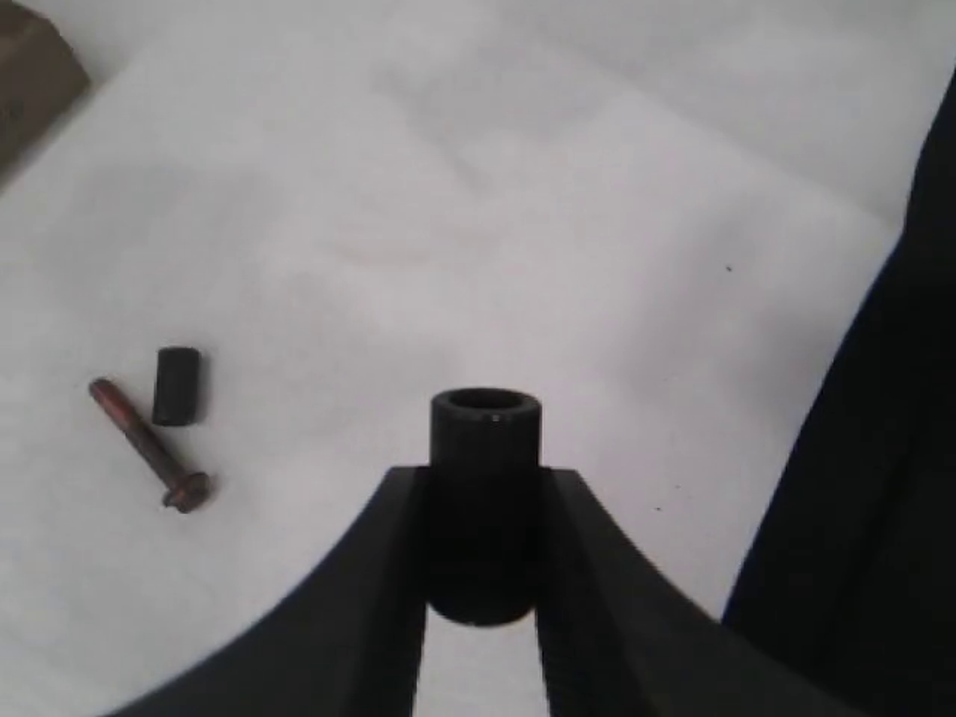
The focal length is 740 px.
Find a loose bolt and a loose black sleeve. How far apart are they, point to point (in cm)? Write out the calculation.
Loose bolt: at (145, 444), depth ≈ 31.6 cm
Loose black sleeve: at (177, 387), depth ≈ 32.1 cm
Offset in the image plane ≈ 2.6 cm
Depth offset = 32.1 - 31.6 = 0.5 cm
Total distance = √(offset in the image plane² + depth offset²) = √(2.6² + 0.5²) = 2.6 cm
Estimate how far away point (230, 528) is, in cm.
31.9
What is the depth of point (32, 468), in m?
0.317
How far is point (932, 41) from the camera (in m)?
0.432
